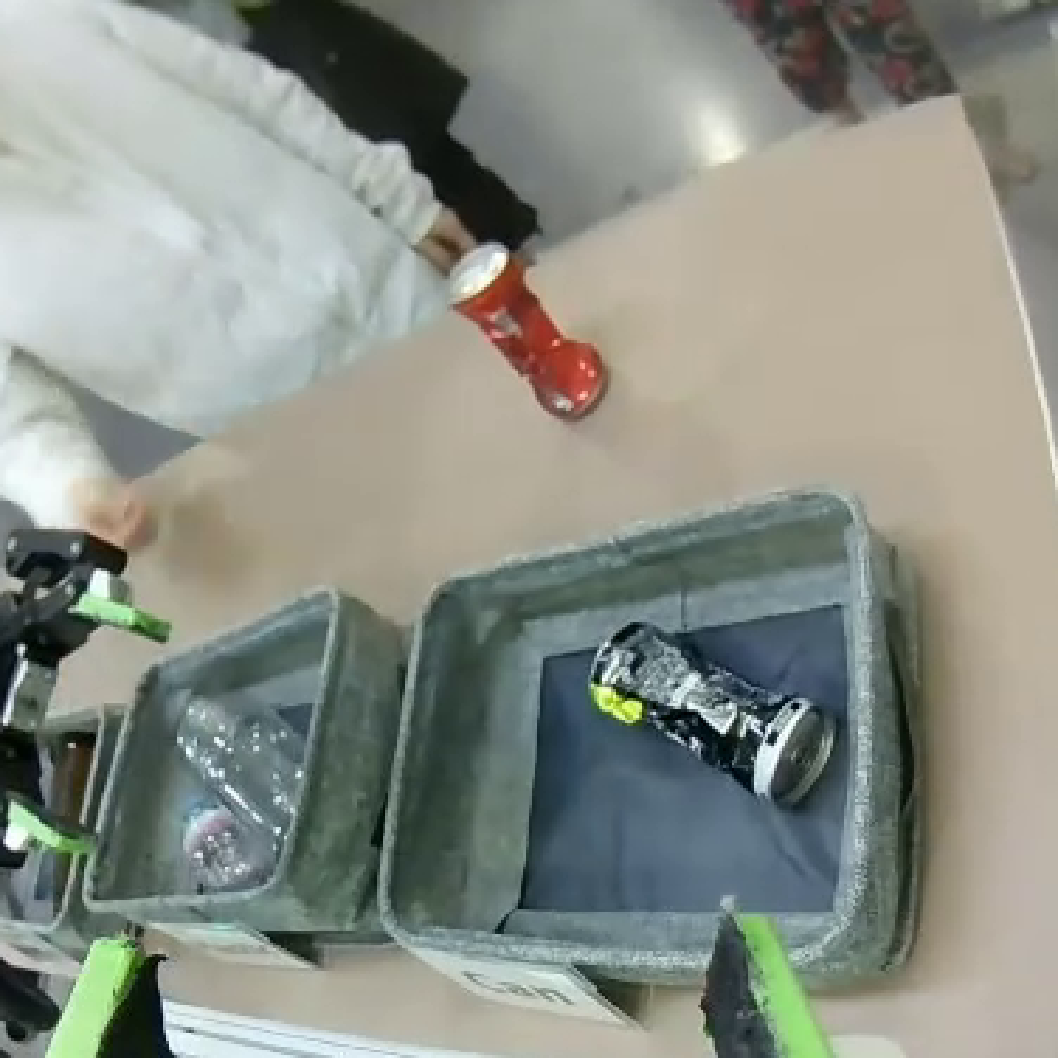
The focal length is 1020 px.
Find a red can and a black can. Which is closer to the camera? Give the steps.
Red can: pixel (491, 291), depth ≈ 61.1 cm
Black can: pixel (772, 741), depth ≈ 45.8 cm
Comparison: 45.8 < 61.1
Closer to the camera: black can
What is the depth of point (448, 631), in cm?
62.0
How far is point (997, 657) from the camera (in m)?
0.435
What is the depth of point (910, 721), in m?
0.448
